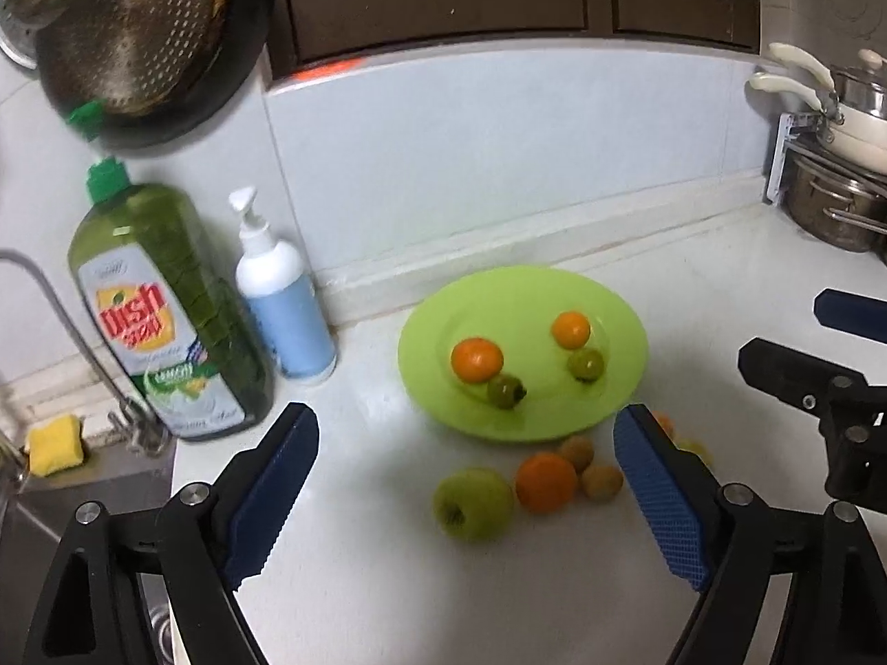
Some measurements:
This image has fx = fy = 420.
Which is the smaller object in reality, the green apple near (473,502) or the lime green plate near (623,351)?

the green apple

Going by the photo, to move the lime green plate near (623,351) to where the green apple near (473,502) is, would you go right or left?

left

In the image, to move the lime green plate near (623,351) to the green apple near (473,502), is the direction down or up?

down

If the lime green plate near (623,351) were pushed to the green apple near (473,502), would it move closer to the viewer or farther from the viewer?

closer

